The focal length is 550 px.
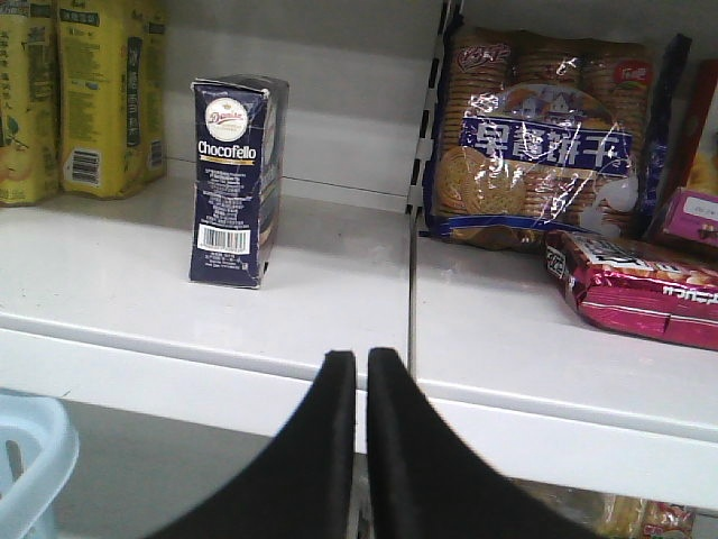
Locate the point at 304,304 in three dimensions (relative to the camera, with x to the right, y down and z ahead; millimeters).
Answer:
(-32, 33, 335)

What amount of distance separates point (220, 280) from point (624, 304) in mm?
241

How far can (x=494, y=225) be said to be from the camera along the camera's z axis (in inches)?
18.73

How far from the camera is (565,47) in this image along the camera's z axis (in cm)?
47.1

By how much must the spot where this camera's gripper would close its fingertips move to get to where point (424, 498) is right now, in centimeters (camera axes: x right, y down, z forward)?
(0.8, -0.1, -5.6)

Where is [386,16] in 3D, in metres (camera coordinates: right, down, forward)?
(0.027, -0.225, 0.532)

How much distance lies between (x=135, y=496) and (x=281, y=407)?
1.324 feet

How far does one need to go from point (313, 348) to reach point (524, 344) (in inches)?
4.67

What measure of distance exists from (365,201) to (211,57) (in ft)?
0.698

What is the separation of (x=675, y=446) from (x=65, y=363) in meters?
0.284

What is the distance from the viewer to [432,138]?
1.859 feet

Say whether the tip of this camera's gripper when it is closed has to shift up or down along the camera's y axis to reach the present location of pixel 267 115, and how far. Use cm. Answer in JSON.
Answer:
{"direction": "up", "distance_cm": 10.7}

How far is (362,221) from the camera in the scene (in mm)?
538

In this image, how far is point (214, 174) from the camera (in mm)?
314

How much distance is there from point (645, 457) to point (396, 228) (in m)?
0.322

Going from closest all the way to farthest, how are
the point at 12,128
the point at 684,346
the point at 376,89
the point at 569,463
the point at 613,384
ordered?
1. the point at 569,463
2. the point at 613,384
3. the point at 684,346
4. the point at 12,128
5. the point at 376,89

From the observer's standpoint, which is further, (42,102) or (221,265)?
(42,102)

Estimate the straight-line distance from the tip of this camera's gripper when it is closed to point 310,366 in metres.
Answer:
0.154

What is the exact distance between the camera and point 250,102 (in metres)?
0.306

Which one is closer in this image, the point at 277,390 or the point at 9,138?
the point at 277,390

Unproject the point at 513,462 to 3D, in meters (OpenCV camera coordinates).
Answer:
(0.069, 0.094, 0.248)

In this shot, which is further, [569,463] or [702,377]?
[702,377]

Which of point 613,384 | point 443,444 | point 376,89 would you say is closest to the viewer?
point 443,444

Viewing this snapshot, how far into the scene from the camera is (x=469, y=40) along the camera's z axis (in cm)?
48.0

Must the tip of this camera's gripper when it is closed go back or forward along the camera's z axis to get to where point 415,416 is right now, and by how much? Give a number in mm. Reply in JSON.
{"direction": "back", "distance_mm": 34}

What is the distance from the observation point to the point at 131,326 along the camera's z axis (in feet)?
0.932

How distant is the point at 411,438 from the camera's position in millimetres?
80
